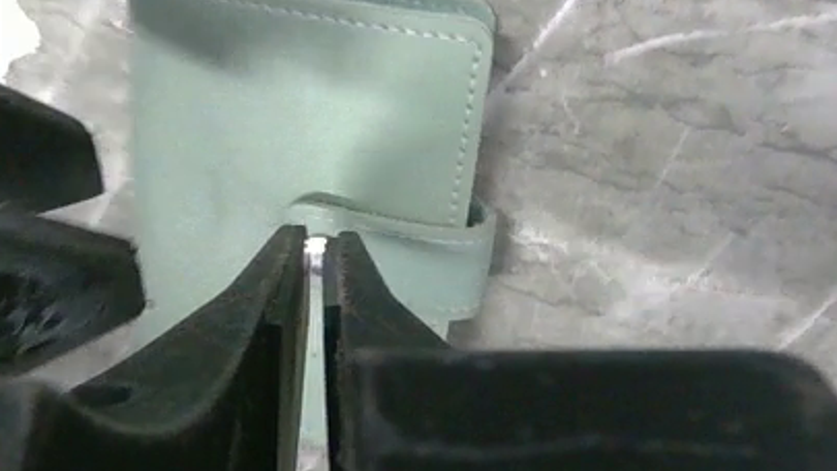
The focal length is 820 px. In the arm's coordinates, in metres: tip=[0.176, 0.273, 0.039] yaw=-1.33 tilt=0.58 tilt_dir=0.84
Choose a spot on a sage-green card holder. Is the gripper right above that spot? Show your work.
Sage-green card holder: pixel (306, 100)
Spot straight below the gripper: (356, 206)
Error right in the image ≈ -0.010 m
Error up in the image ≈ 0.022 m
Image right, in the arm's axes = (cos(yaw), sin(yaw)) = (cos(-1.33), sin(-1.33)) = (0.238, -0.971)
Image up, in the arm's axes = (-sin(yaw), cos(yaw)) = (0.971, 0.238)
Move = error right × image right + error up × image up = -0.010 × (0.238, -0.971) + 0.022 × (0.971, 0.238) = (0.019, 0.015) m
New position = tip + move = (0.176, 0.273) + (0.019, 0.015) = (0.195, 0.288) m
Length of the move = √(0.019² + 0.015²) = 0.024 m
Lined up (within 0.02 m)? 0.024 ≥ 0.02, so no
